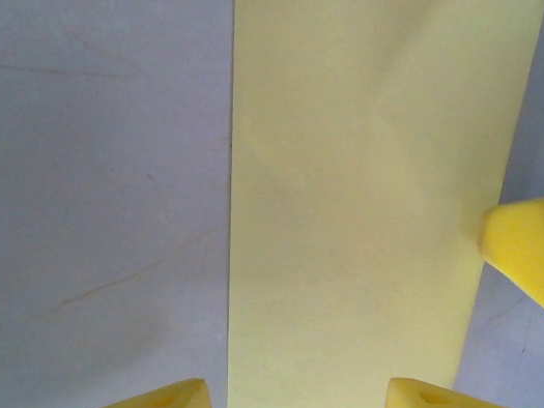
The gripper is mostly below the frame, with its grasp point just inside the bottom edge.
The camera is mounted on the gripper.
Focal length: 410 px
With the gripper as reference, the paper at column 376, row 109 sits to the right.
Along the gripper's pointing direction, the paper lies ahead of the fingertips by 5.4 cm.
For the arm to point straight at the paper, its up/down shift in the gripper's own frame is 5.7 cm up.
